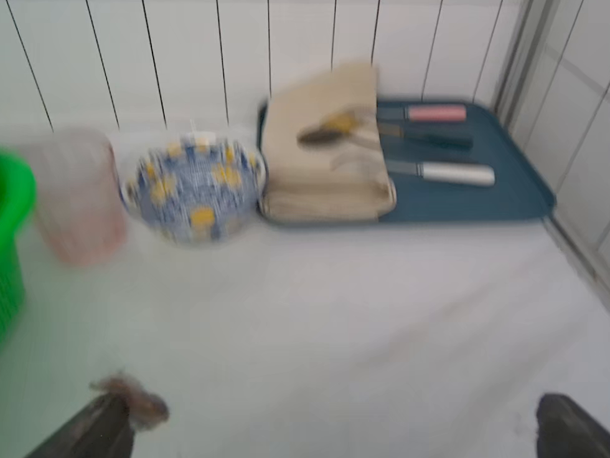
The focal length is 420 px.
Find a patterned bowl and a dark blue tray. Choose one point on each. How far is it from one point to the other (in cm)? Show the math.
Patterned bowl: at (193, 186), depth ~ 39.9 cm
Dark blue tray: at (517, 199), depth ~ 45.4 cm
Difference in the image plane ~ 33.3 cm
Depth difference = 45.4 - 39.9 = 5.5 cm
Straight-line distance = sqrt(difference in the image plane**2 + depth difference**2) = sqrt(33.3**2 + 5.5**2) = 33.8 cm
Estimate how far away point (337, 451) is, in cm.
26.0
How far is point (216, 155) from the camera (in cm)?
40.9
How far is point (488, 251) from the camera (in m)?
0.40
